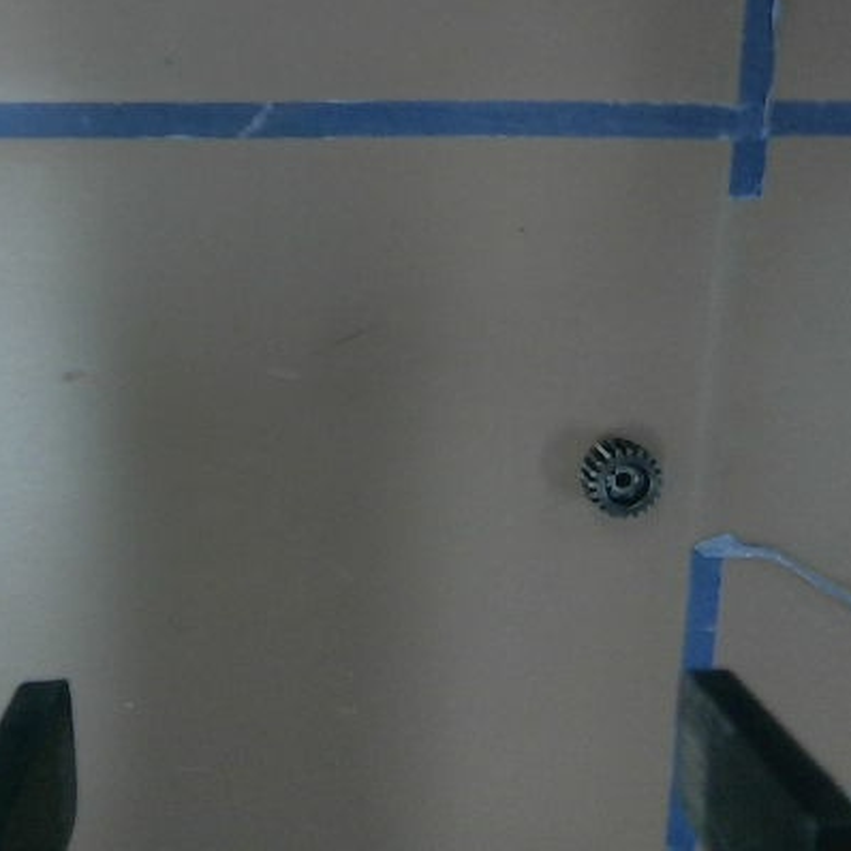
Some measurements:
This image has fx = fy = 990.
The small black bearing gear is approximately 2.3cm in width.
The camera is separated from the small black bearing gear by 29.5cm.
